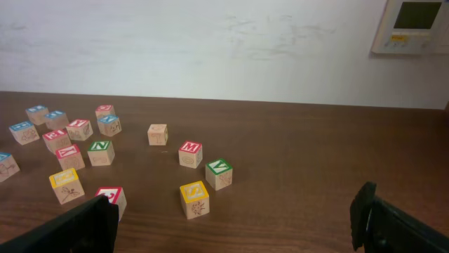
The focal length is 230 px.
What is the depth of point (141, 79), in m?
0.611
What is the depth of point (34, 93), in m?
0.636
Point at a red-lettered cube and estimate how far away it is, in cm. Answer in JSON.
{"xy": [57, 139], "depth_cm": 39.3}
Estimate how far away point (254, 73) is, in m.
0.587
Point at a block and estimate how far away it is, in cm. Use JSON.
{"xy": [64, 180], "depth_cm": 30.1}
